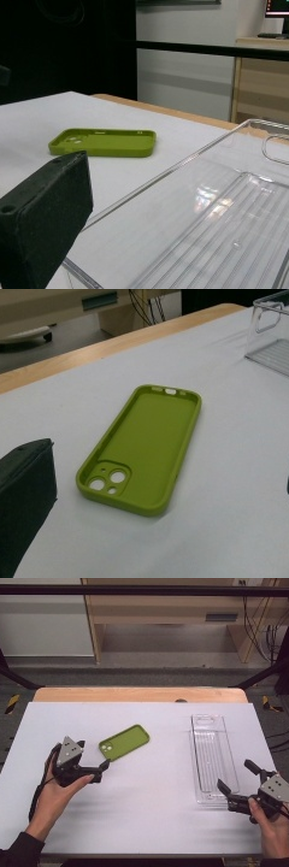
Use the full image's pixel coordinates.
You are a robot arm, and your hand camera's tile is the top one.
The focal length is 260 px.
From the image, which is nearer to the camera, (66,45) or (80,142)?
(80,142)

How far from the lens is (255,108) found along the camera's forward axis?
1.439m

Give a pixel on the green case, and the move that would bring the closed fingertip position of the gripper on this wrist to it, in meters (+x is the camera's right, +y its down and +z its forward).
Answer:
(103,142), offset (-0.090, -0.009, 0.316)

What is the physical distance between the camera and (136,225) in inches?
7.34

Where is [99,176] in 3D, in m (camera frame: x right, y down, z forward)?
(-0.054, 0.039, 0.336)

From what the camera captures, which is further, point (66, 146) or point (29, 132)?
point (29, 132)

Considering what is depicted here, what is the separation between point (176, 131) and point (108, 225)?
0.317m

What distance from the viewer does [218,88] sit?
151.9 centimetres

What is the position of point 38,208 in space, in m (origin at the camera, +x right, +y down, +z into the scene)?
(-0.025, 0.016, 0.068)

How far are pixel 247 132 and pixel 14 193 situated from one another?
27.2cm

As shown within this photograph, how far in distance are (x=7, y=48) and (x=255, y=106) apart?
1309 mm

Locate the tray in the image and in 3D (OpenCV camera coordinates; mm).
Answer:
(222, 211), at (78, 67, 254)

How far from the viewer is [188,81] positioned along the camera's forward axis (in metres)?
1.644

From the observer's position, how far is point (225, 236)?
0.222 metres

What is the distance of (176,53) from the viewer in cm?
164.1

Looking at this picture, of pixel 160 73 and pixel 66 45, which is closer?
pixel 66 45

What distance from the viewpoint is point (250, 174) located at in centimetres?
31.4

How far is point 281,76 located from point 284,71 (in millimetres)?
31

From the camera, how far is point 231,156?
28.6 centimetres
